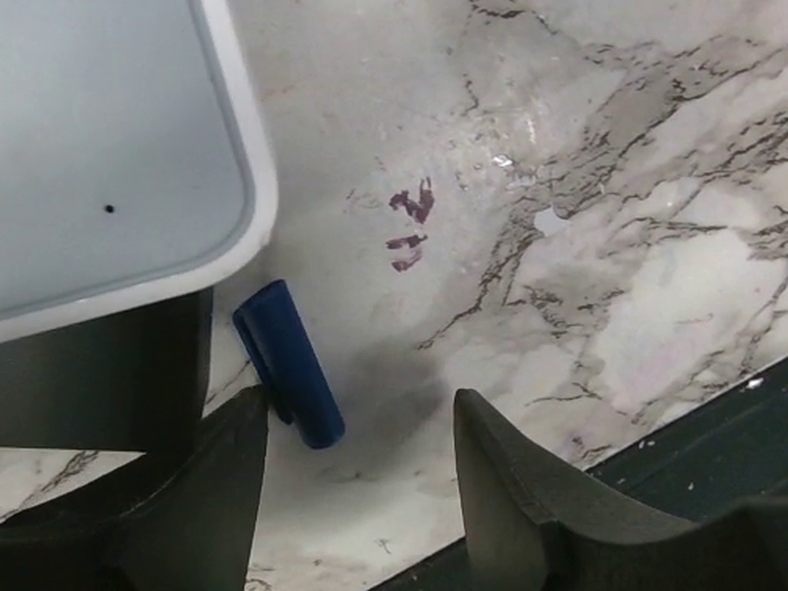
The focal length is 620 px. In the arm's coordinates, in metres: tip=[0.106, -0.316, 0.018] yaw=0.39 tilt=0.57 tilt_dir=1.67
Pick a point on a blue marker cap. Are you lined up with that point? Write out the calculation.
Blue marker cap: pixel (268, 323)
Spot straight below the gripper: (355, 390)
Offset right in the image ≈ -0.020 m
Offset up in the image ≈ 0.021 m
Image right, in the arm's axes = (cos(yaw), sin(yaw)) = (cos(0.39), sin(0.39)) = (0.925, 0.380)
Image up, in the arm's axes = (-sin(yaw), cos(yaw)) = (-0.380, 0.925)
Move = offset right × image right + offset up × image up = -0.020 × (0.925, 0.380) + 0.021 × (-0.380, 0.925) = (-0.026, 0.012) m
Target = tip + move = (0.106, -0.316) + (-0.026, 0.012) = (0.080, -0.304) m
Distance to move = √((-0.026)² + 0.012²) = 0.029 m
Lined up (within 0.02 m)? 0.029 ≥ 0.02, so no
